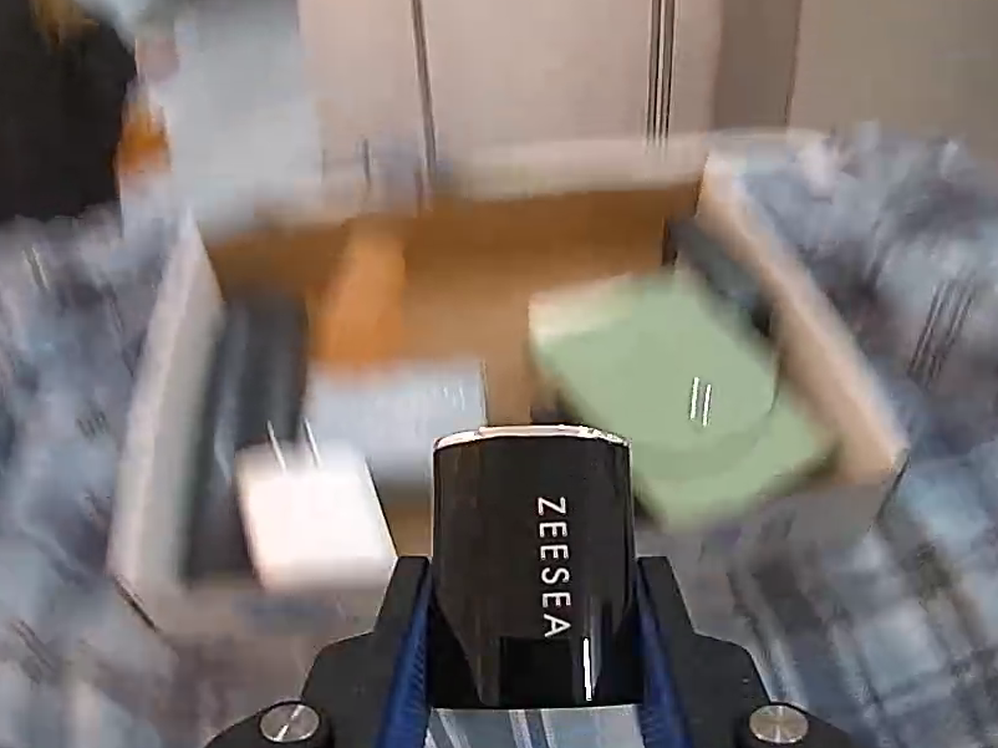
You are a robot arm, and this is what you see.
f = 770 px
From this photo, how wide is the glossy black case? Approximately 2.9 centimeters.
